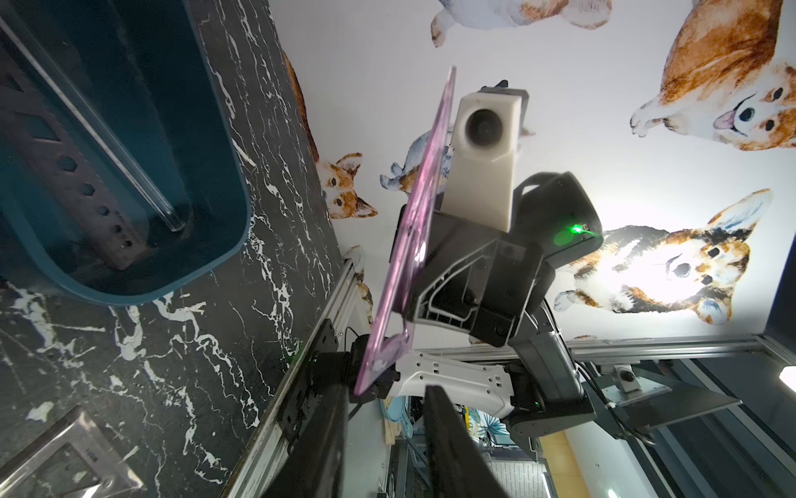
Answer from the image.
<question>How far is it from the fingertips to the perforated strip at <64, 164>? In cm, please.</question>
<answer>26.6</answer>
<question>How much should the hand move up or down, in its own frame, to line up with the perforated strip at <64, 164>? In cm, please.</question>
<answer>up: 4.7</answer>
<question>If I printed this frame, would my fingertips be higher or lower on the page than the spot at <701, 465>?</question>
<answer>higher</answer>
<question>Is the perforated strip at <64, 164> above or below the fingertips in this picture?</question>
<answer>above</answer>
